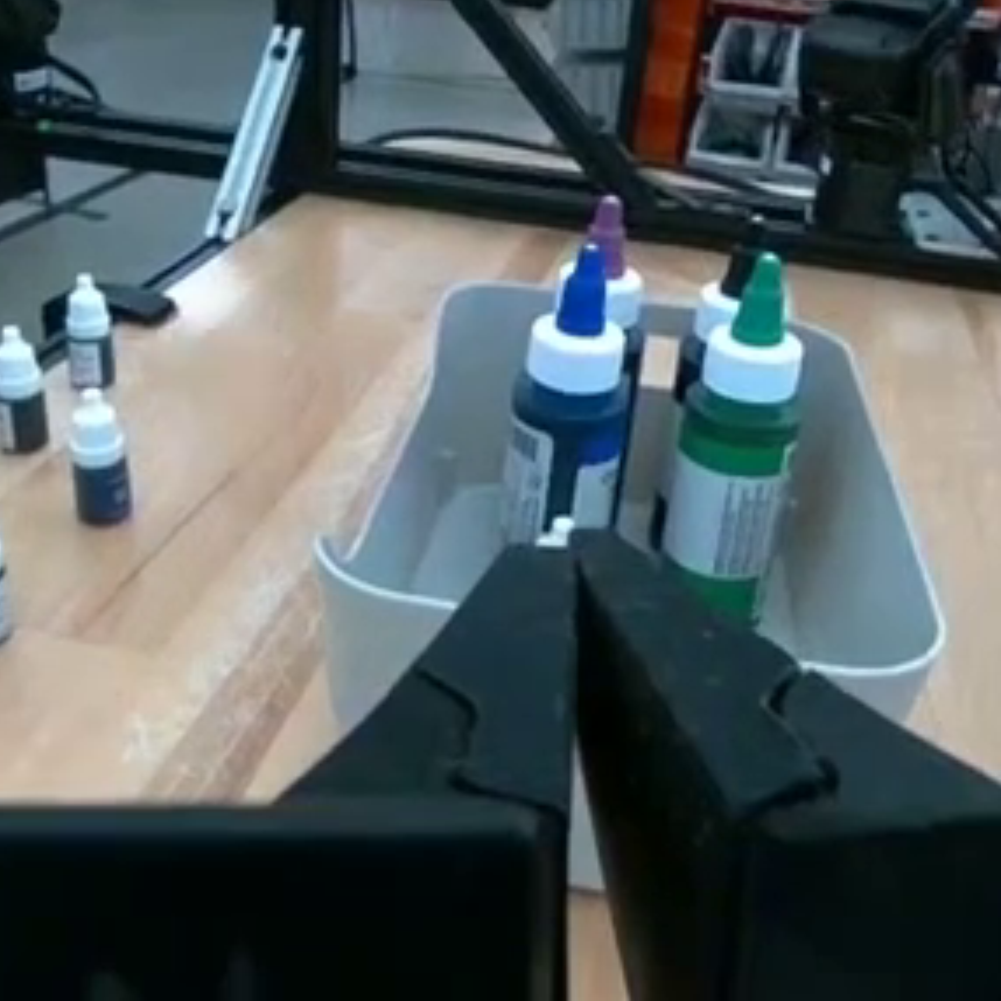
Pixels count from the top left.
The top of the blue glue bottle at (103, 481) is 1.6 inches above the tabletop.
